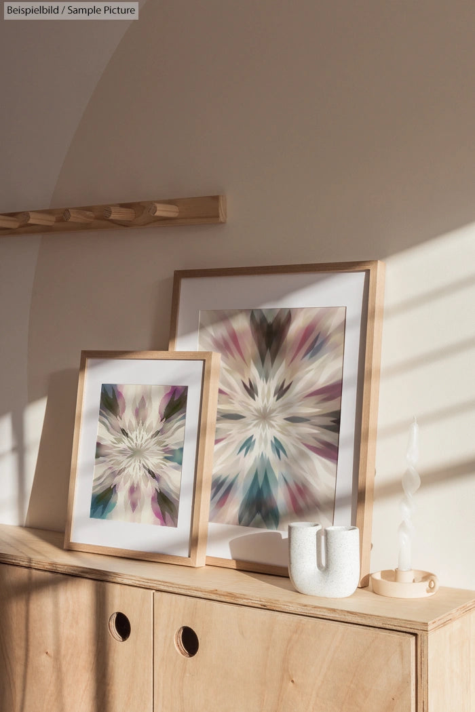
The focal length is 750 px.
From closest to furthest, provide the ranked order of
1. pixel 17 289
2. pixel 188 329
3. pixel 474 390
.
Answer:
pixel 474 390, pixel 188 329, pixel 17 289

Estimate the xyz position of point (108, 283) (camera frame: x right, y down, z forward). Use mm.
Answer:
(-352, -199, 2049)

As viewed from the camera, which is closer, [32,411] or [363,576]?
[363,576]

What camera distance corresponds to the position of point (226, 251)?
1870 mm

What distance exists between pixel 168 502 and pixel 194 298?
499 millimetres

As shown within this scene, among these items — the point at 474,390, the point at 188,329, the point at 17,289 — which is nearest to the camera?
the point at 474,390

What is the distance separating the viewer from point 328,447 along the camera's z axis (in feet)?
5.40

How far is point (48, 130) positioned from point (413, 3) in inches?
42.7

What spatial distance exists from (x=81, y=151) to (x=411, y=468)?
128cm

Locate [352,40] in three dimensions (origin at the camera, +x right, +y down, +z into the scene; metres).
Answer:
(0.26, -0.72, 1.71)

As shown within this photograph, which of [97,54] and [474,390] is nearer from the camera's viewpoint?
[474,390]

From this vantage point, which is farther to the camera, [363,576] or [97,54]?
[97,54]

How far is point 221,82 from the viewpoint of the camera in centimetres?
189

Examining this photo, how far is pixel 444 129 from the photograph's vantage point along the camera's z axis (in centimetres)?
161

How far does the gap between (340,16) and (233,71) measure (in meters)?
0.30

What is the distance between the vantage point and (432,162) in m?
1.62

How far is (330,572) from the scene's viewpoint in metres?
1.46

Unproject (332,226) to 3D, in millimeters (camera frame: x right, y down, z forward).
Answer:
(219, -299, 1729)

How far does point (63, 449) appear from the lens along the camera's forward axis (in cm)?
208

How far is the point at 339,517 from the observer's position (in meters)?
1.61

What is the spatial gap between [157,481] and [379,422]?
0.54 m

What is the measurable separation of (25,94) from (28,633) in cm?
151

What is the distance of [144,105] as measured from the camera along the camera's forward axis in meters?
2.01
